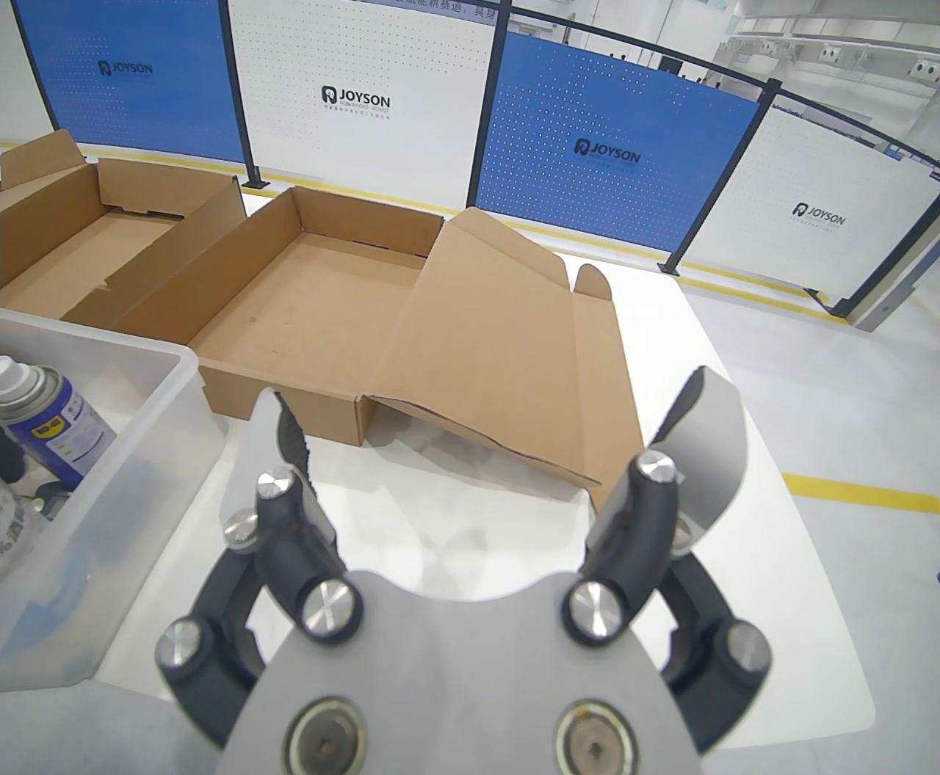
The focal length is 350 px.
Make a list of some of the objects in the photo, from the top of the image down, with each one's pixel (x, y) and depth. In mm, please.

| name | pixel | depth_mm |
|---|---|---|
| white partition panel | [378, 100] | 1990 |
| blue partition panel | [577, 139] | 2019 |
| white partition panel | [808, 204] | 2053 |
| open cardboard box | [469, 327] | 353 |

